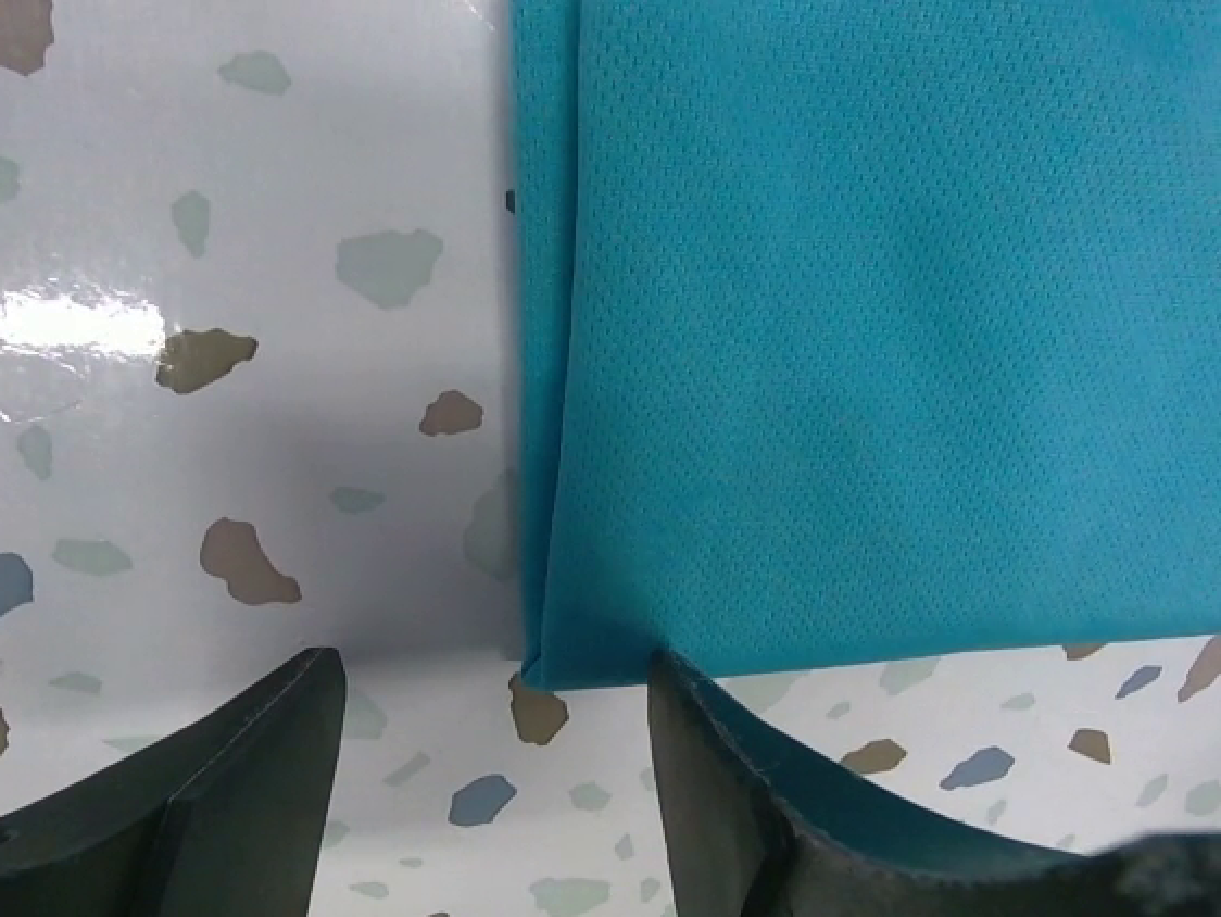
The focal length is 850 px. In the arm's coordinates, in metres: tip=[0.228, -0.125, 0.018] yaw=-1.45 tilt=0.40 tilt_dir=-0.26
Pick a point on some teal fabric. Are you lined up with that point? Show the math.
Teal fabric: at (870, 261)
Where the gripper would land: (486, 634)
Error right in the image ≈ 0.061 m
Error up in the image ≈ 0.066 m
Image right, in the arm's axes = (cos(yaw), sin(yaw)) = (cos(-1.45), sin(-1.45)) = (0.121, -0.993)
Image up, in the arm's axes = (-sin(yaw), cos(yaw)) = (0.993, 0.121)
Move = error right × image right + error up × image up = 0.061 × (0.121, -0.993) + 0.066 × (0.993, 0.121) = (0.073, -0.053) m
New position = tip + move = (0.228, -0.125) + (0.073, -0.053) = (0.301, -0.178) m
Distance to move = √(0.073² + (-0.053)²) = 0.090 m
Lined up (within 0.02 m)? 0.090 ≥ 0.02, so no
